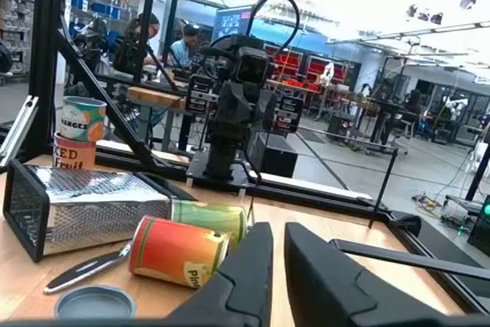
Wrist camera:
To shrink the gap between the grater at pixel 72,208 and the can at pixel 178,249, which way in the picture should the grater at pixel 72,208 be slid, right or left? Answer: Right
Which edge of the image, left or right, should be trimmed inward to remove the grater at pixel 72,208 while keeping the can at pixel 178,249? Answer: Left
